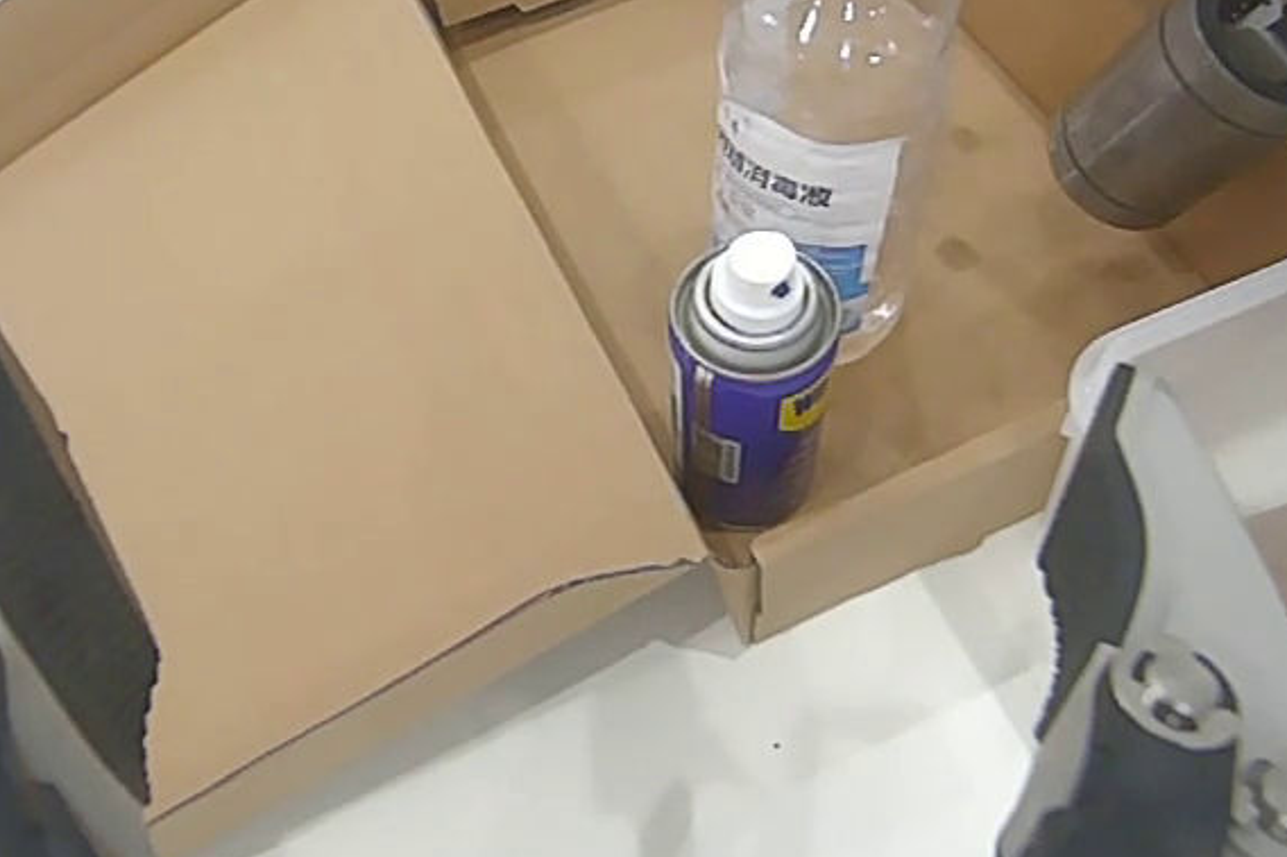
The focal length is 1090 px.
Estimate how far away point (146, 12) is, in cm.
44.1
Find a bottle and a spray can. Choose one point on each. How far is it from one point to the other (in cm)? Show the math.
Bottle: pixel (844, 14), depth ≈ 26.3 cm
Spray can: pixel (753, 320), depth ≈ 26.5 cm
Gap across the image ≈ 7.8 cm
Depth gap = 26.5 - 26.3 = 0.2 cm
Total distance = √(gap across the image² + depth gap²) = √(7.8² + 0.2²) = 7.8 cm
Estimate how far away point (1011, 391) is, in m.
0.36
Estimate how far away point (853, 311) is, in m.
0.34
